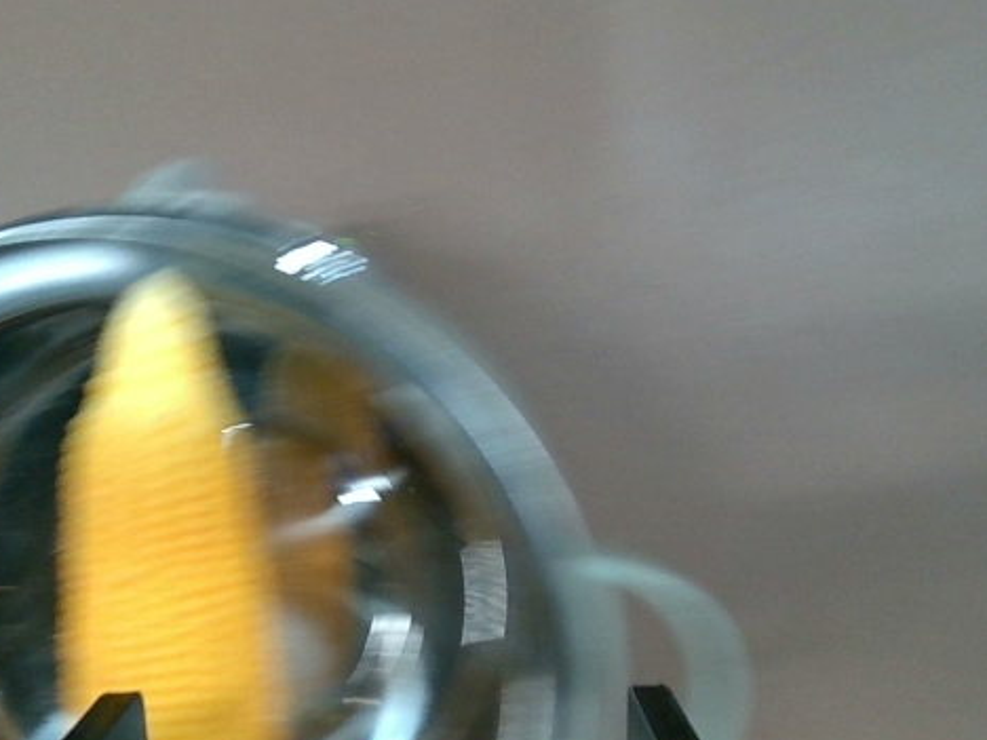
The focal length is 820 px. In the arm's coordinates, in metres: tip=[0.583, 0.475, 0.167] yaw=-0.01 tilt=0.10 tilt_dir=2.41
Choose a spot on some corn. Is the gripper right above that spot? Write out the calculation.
Corn: at (157, 530)
Spot straight below the gripper: (446, 528)
Gap right in the picture ~ -0.060 m
Gap up in the picture ~ 0.028 m
Picture right, in the arm's axes = (cos(yaw), sin(yaw)) = (cos(-0.01), sin(-0.01)) = (1.000, -0.010)
Picture up, in the arm's axes = (-sin(yaw), cos(yaw)) = (0.010, 1.000)
Move = gap right * picture right + gap up * picture up = -0.060 * (1.000, -0.010) + 0.028 * (0.010, 1.000) = (-0.060, 0.029) m
Target = tip + move = (0.583, 0.475) + (-0.060, 0.029) = (0.523, 0.504) m
Distance to move = sqrt((-0.060)**2 + 0.029**2) = 0.067 m
Lined up (within 0.02 m)? 0.067 >= 0.02, so no
